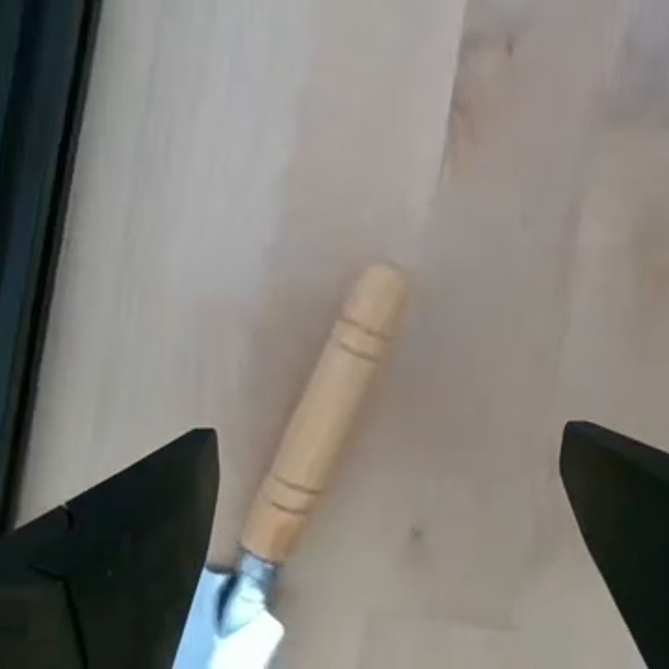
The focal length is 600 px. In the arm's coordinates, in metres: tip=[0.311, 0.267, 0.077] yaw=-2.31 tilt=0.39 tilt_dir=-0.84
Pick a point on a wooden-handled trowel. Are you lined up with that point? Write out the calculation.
Wooden-handled trowel: at (313, 437)
Going straight down, the gripper lands at: (358, 418)
Error right in the image ~ -0.013 m
Error up in the image ~ -0.005 m
Image right, in the arm's axes = (cos(yaw), sin(yaw)) = (cos(-2.31), sin(-2.31)) = (-0.674, -0.739)
Image up, in the arm's axes = (-sin(yaw), cos(yaw)) = (0.739, -0.674)
Move = error right * image right + error up * image up = -0.013 * (-0.674, -0.739) + (-0.005) * (0.739, -0.674) = (0.005, 0.013) m
New position = tip + move = (0.311, 0.267) + (0.005, 0.013) = (0.316, 0.280) m
Length of the move = sqrt(0.005**2 + 0.013**2) = 0.014 m
Lined up (within 0.02 m)? 0.014 < 0.02, so yes
